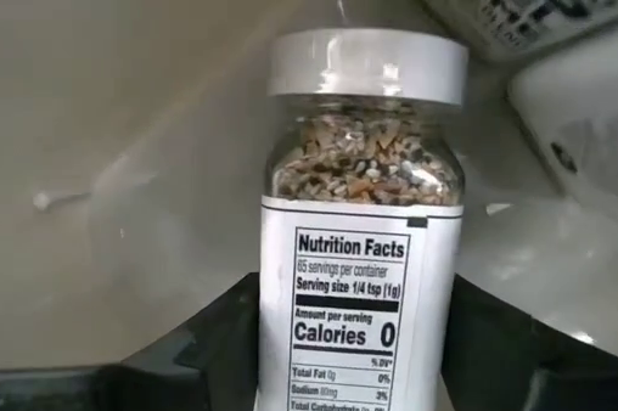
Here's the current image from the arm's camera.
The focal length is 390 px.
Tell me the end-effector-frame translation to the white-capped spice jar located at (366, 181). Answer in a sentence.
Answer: The arm brings its fingertips to the white-capped spice jar located at (366, 181) by translating the gripper 0 millimeters to the right, 35 millimeters up and 18 millimeters back.
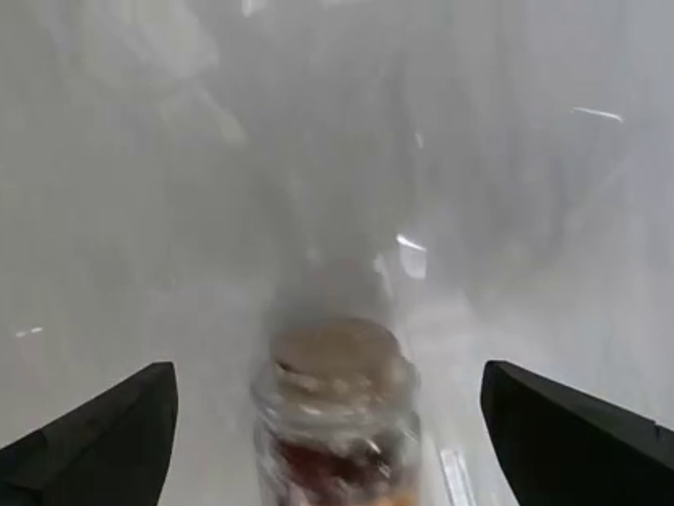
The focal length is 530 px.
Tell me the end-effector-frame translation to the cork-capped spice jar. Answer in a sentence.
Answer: The arm brings its fingertips to the cork-capped spice jar by translating the gripper 2 millimeters to the right, 19 millimeters down and 14 millimeters forward.
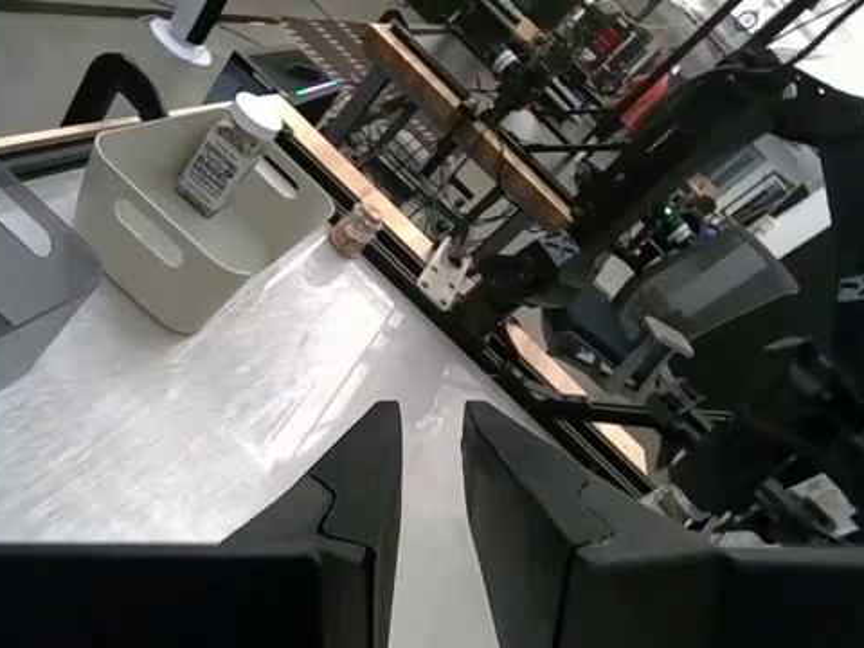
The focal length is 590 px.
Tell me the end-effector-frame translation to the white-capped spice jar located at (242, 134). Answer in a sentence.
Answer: The arm brings its fingertips to the white-capped spice jar located at (242, 134) by translating the gripper 132 millimeters to the left, 42 millimeters up and 423 millimeters forward.
